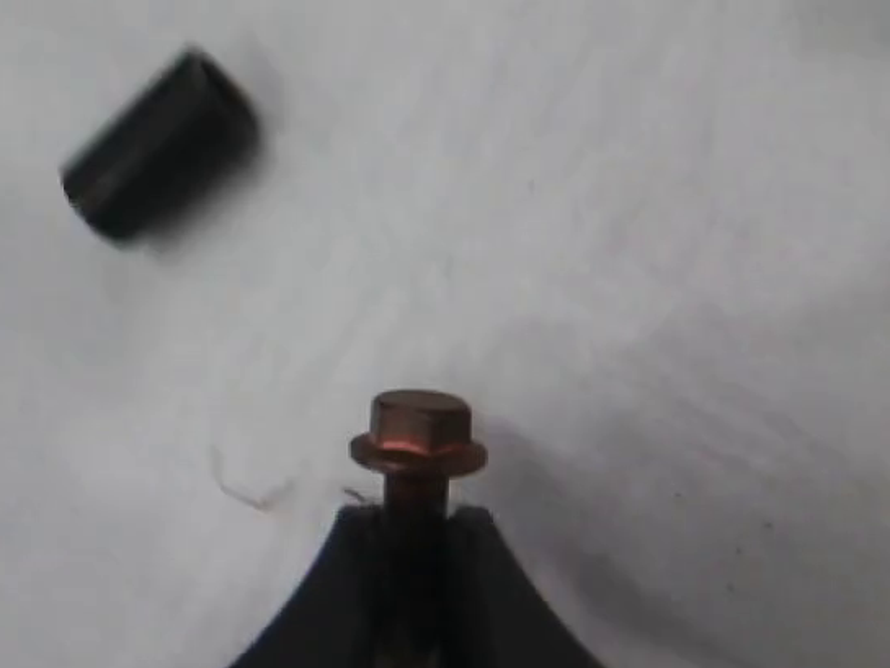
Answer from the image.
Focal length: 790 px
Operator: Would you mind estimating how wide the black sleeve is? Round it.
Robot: 1 inch
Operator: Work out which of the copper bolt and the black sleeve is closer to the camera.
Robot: the copper bolt
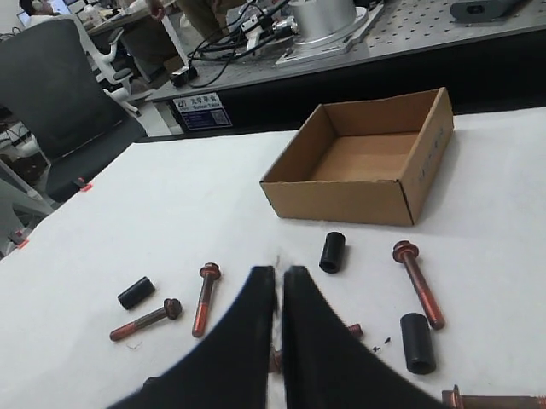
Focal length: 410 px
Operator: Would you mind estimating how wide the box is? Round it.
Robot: 7 inches
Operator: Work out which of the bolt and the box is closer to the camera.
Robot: the bolt
